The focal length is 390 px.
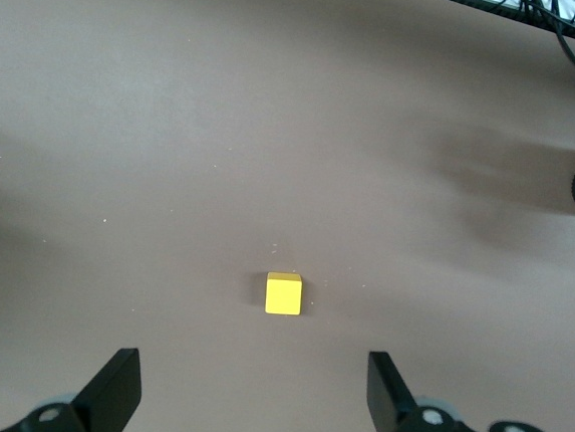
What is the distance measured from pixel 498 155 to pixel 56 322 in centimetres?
73.3

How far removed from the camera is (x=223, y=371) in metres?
0.61

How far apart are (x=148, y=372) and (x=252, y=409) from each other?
17.8 cm

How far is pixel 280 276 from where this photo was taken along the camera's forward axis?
580 mm

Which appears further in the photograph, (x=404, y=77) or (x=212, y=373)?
(x=212, y=373)

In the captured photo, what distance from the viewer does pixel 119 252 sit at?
1.963 ft

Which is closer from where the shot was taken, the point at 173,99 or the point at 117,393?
the point at 117,393

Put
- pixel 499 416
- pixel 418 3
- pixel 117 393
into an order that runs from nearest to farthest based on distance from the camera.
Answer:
pixel 117 393, pixel 418 3, pixel 499 416

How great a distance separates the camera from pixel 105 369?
0.13 m

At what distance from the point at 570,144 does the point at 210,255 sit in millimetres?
570

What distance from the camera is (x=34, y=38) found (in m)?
0.57

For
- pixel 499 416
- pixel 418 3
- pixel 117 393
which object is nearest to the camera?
pixel 117 393

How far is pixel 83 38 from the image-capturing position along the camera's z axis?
57.3 centimetres

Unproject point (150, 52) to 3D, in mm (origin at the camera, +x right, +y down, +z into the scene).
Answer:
(-205, -243, 575)

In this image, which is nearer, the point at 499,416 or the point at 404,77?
the point at 404,77

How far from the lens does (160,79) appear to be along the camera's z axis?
0.58m

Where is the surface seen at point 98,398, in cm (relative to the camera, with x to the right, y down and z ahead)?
(-5.7, 5.5, 11.5)

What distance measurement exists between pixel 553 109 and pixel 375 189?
289mm

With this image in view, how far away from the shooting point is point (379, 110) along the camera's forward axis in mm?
580

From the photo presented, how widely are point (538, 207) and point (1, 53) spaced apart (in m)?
0.84

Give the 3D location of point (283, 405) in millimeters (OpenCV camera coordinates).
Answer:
(-7, 304, 617)

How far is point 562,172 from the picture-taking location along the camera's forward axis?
23.09 inches

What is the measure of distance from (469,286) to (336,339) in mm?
221
